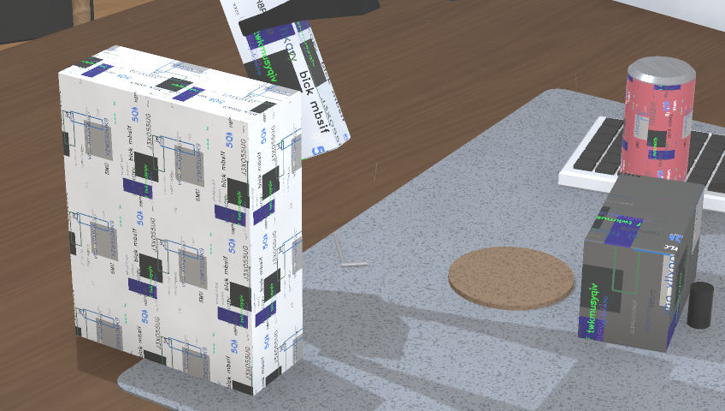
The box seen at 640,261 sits 1.30 m from the camera.
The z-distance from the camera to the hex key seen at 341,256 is 1.44 m.
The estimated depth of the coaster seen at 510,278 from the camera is 1.41 m.
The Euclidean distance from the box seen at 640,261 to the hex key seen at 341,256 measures 0.26 m.
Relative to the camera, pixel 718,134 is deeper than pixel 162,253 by 0.37 m.
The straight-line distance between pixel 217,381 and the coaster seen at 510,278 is 0.26 m.
